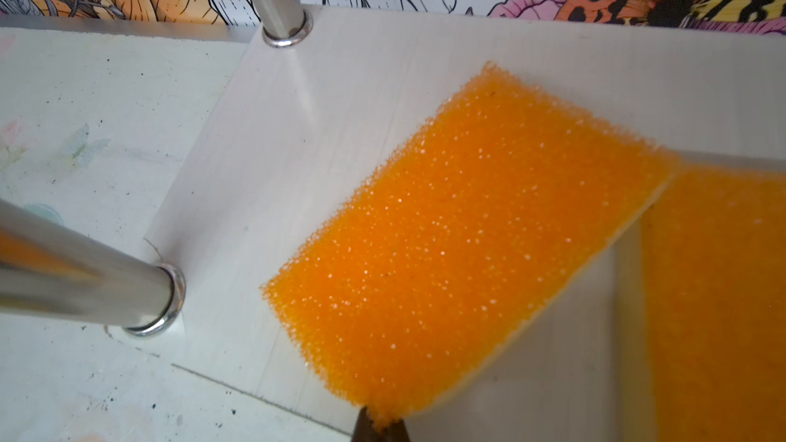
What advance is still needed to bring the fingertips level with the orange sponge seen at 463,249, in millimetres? 27
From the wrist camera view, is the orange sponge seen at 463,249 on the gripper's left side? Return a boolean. false
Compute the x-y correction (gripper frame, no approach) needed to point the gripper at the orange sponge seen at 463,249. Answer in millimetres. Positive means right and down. (26, -40)
